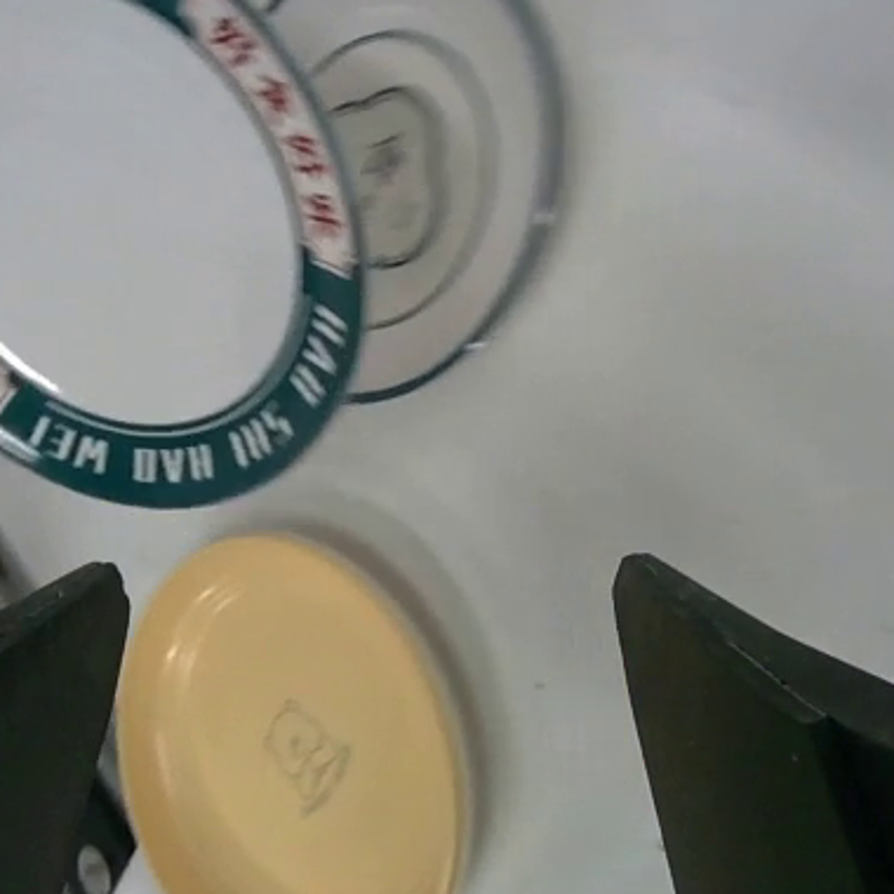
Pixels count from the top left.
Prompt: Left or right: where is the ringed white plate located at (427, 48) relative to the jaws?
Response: Right.

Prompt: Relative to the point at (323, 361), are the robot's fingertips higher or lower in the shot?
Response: Lower.

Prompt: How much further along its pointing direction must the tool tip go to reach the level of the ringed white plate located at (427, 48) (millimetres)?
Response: 269 millimetres.

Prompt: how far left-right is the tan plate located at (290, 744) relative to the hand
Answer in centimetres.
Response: 4.5 centimetres to the left.

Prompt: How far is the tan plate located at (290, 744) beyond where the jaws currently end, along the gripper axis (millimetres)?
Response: 90 millimetres.

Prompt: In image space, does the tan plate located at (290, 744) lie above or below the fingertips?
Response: Below.

